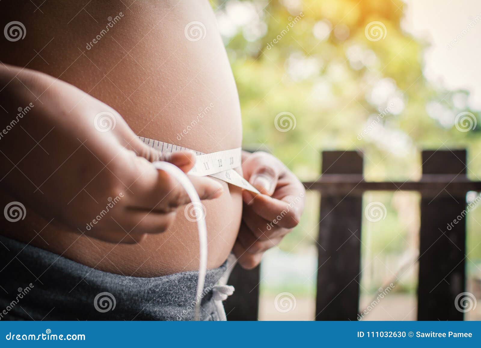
How broad is the wooden fence post @ 442,240? Use metres.
=> 0.10 meters
